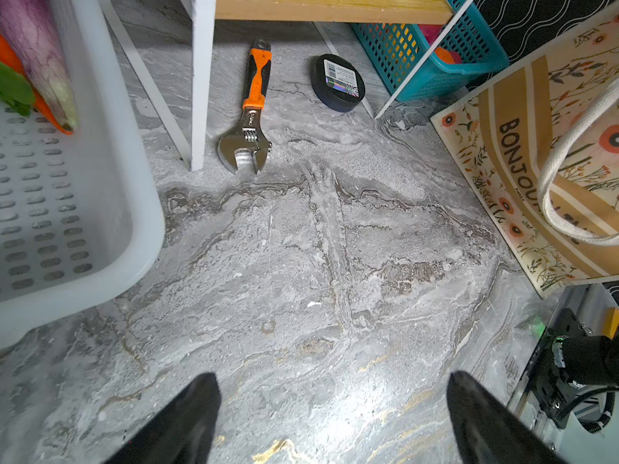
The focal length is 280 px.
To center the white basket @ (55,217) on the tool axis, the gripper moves 20.8 centimetres left and 0.3 centimetres up.
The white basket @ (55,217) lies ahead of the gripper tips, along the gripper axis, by 13.1 centimetres.
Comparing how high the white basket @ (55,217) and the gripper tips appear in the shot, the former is higher.
